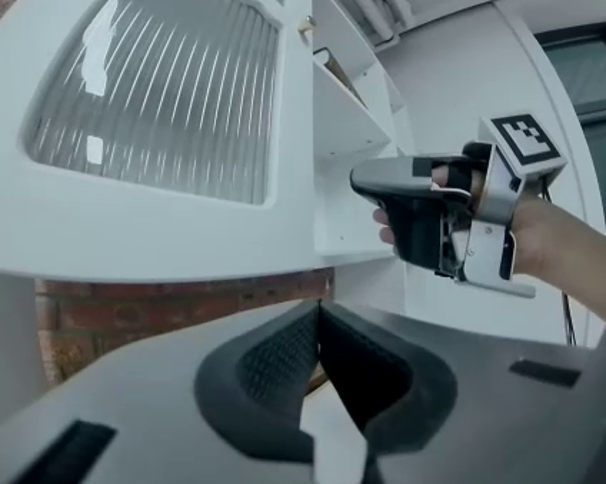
> From this vantage point, how far off is pixel (263,77)? Tell me briefly.
Roughly 18.5cm from the viewpoint.
> Can you tell how far the door at (136,119) is from the camera? Tell me briefly.
I'd estimate 11.3cm.
> Estimate the distance between the camera and pixel (313,239). Tell me briefly.
It's roughly 22.6cm from the lens.
